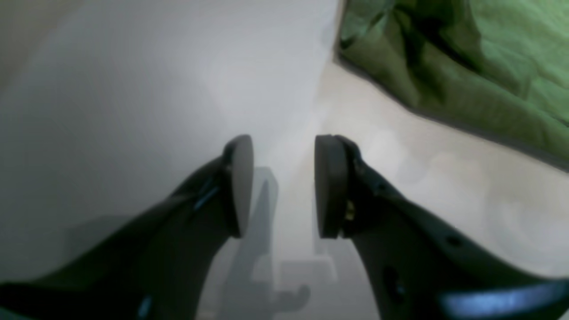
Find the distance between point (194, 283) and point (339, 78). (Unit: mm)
Roughly 152 millimeters.

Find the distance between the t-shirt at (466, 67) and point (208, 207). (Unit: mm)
Roughly 188 millimeters.

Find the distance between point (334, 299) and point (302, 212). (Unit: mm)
Roughly 59 millimeters.

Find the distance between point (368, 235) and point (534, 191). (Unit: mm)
Roughly 175 millimeters.

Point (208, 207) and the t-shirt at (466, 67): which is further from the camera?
The t-shirt at (466, 67) is further away.

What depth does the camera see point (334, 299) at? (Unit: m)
It's 0.157 meters away.

